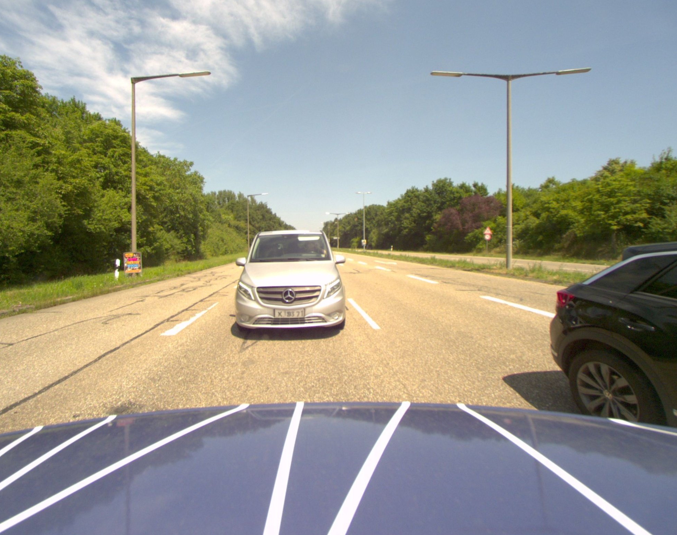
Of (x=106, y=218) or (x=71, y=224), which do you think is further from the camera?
(x=106, y=218)

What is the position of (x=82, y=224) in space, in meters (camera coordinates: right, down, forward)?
(-11.90, -1.97, 13.07)

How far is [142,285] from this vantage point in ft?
39.1

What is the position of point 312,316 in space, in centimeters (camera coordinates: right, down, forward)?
(-43, 73, 483)

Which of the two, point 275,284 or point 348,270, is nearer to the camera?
point 275,284

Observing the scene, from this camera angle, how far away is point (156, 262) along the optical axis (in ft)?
78.3

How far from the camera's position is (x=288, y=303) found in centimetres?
504

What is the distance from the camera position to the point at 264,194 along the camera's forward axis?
43.4 meters

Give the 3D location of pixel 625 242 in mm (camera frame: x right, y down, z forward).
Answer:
(22157, -2115, 27429)

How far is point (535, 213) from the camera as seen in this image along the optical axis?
3853cm

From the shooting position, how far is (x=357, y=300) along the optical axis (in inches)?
365

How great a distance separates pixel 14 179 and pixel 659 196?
37380 millimetres

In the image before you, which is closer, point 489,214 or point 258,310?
point 258,310

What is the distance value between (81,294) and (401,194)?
68.4m

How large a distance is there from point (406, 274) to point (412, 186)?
5554 cm

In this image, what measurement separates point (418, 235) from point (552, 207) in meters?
32.9

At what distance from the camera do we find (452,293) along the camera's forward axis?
10402mm

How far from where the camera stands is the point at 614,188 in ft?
82.6

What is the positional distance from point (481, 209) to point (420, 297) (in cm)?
3998

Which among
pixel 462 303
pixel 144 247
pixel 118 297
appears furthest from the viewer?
pixel 144 247

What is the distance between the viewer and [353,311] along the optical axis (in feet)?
25.3

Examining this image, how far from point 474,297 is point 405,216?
58262mm

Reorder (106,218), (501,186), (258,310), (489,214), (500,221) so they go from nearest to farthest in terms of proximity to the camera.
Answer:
(258,310)
(106,218)
(500,221)
(489,214)
(501,186)
